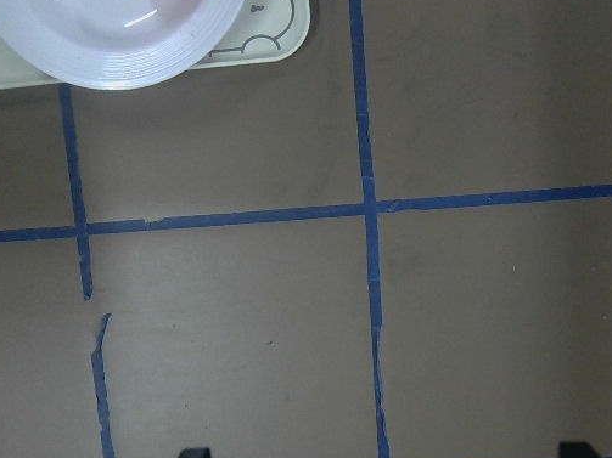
**Depth reading at the surface at x=18, y=188 (cm)? A rough figure will do. Digits only.**
49

**Please determine how far apart the surface at x=295, y=174 and the surface at x=286, y=141 are. (in cm) A rough figure will do. Digits only.**
3

**What's the spatial distance between the surface at x=302, y=439 and the surface at x=394, y=382 (cm)? A rough figure will do. Digits only.**
10

**Checking: how far is the surface at x=610, y=61 from my camera right now (cm)? A rough figure will do. Digits only.**
45

**The surface at x=394, y=382: more than 30 centimetres from the lens or not? (Y/N)**
Y.

**How far is the surface at x=18, y=188 from the surface at x=610, y=61 (cm)? A rough figure will do. Digits only.**
50

**Looking at this photo, what's the depth of the surface at x=295, y=174 (cm)? A rough figure will do. Digits only.**
48

